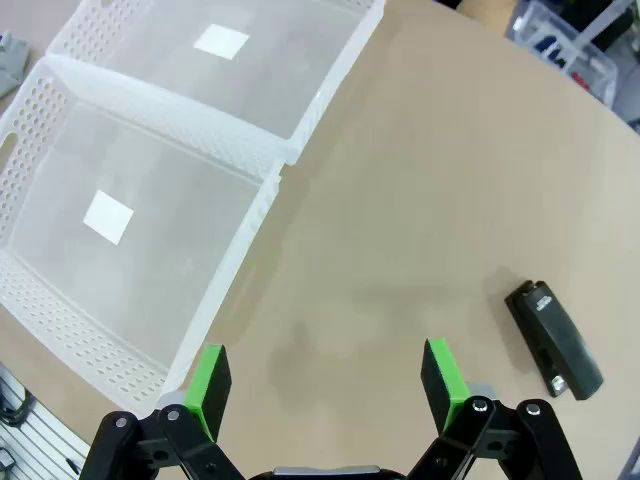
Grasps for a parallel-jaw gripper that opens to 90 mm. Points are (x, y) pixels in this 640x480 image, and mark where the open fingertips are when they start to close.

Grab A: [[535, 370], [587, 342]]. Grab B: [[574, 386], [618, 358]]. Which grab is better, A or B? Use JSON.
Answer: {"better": "A", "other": "finger_hits_object"}

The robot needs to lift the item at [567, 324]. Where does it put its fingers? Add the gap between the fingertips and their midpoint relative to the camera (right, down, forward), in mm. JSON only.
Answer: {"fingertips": [[529, 363], [580, 327]], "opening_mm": 65, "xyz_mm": [206, 85, 263]}

